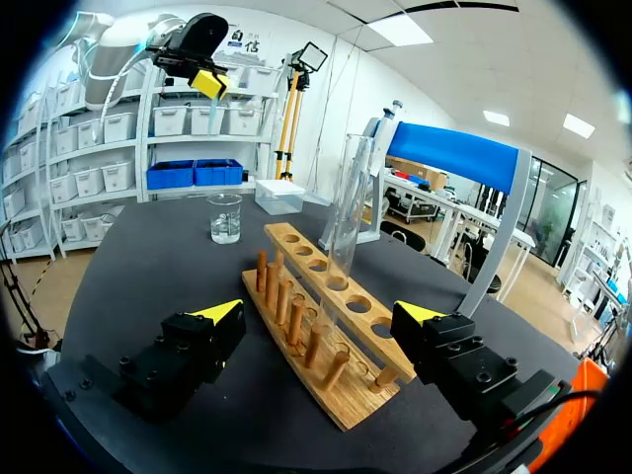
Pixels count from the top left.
Question: please estimate depth for the tube located at column 351, row 202
Measure in cm. Reply in plain English.
Answer: 14.6 centimetres from the camera.

Question: please estimate depth for the surface at column 281, row 295
Measure in cm. Reply in plain English.
Answer: 18.9 centimetres from the camera.

Question: please estimate depth for the surface at column 362, row 94
Measure in cm. Reply in plain English.
Answer: 258.3 centimetres from the camera.

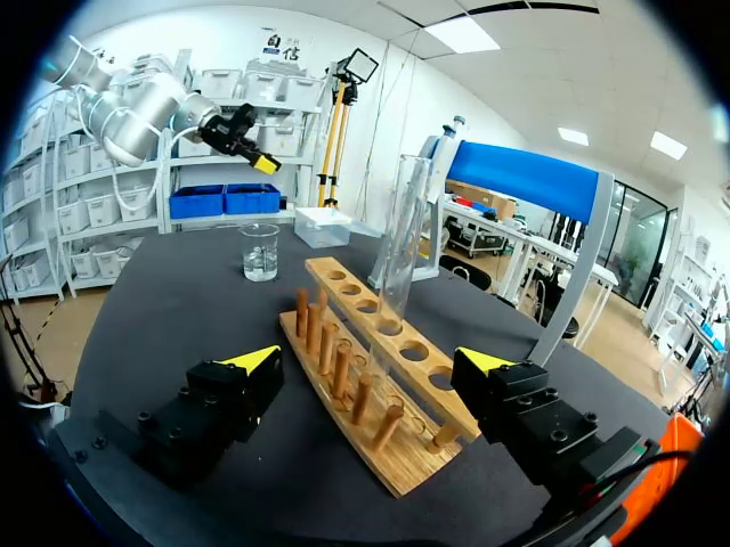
Question: please estimate depth for the surface at column 389, row 154
Measure in cm. Reply in plain English.
Answer: 265.3 centimetres from the camera.

Question: please estimate depth for the surface at column 215, row 124
Measure in cm. Reply in plain English.
Answer: 34.1 centimetres from the camera.

Question: please estimate depth for the surface at column 262, row 368
Measure in cm. Reply in plain English.
Answer: 8.1 centimetres from the camera.

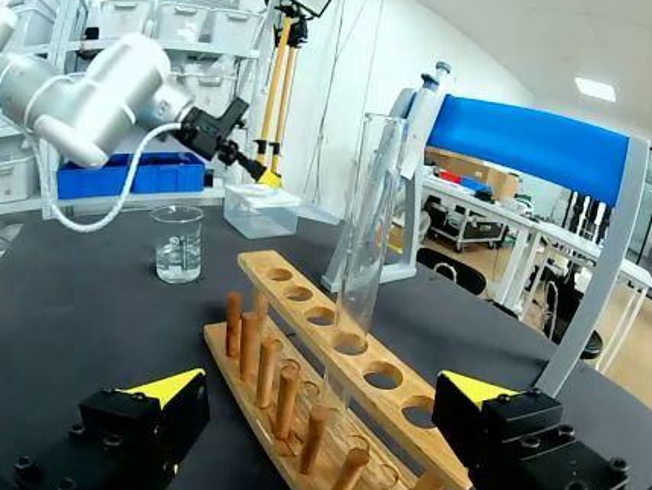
Question: please estimate depth for the rack located at column 318, row 411
Measure in cm. Reply in plain English.
Answer: 14.3 centimetres from the camera.

Question: please estimate depth for the surface at column 398, row 474
Measure in cm. Reply in plain English.
Answer: 16.3 centimetres from the camera.

Question: please estimate depth for the surface at column 198, row 273
Measure in cm. Reply in plain English.
Answer: 38.5 centimetres from the camera.

